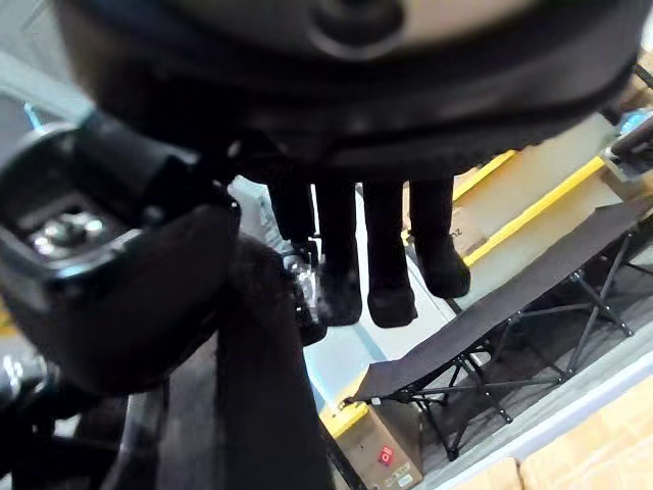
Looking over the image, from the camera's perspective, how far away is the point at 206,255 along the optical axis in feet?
0.220

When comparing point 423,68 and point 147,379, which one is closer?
point 423,68

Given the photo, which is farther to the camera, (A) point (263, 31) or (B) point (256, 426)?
(B) point (256, 426)

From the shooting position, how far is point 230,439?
6.1 cm

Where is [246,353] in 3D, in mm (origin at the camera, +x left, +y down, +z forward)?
(20, 23, 69)

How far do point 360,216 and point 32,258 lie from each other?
0.290 feet

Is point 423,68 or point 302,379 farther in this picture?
point 302,379

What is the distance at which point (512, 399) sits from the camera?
61.39 inches

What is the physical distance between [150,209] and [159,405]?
49 mm

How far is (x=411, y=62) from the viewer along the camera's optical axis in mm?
44

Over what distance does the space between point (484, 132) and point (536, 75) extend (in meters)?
0.011

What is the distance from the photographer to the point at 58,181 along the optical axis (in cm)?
5.6

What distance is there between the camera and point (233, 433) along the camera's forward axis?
61mm

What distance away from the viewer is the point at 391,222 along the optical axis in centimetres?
10.6

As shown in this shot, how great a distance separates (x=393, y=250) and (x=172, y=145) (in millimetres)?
76

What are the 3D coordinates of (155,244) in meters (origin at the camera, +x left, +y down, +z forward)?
(0.033, -0.001, 0.058)

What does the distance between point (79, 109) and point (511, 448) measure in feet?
8.286

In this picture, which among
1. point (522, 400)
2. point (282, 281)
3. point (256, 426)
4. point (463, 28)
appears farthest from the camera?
point (522, 400)

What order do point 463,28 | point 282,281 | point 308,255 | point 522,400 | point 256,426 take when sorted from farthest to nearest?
1. point 522,400
2. point 308,255
3. point 282,281
4. point 256,426
5. point 463,28

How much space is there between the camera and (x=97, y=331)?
60 mm

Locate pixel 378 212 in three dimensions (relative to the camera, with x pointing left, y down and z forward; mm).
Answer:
(-15, -13, 105)

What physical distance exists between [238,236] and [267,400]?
38 mm

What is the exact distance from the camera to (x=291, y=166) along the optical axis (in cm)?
7.0
